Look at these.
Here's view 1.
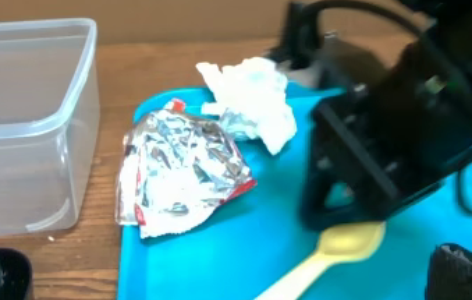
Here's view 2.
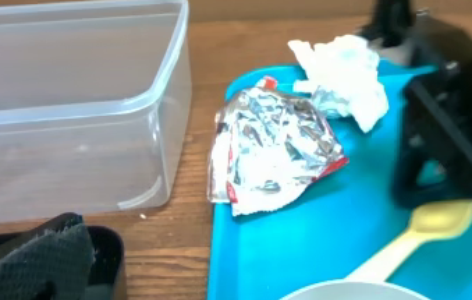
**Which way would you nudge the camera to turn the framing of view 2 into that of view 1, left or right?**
Right

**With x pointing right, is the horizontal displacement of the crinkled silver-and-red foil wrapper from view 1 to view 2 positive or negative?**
Positive

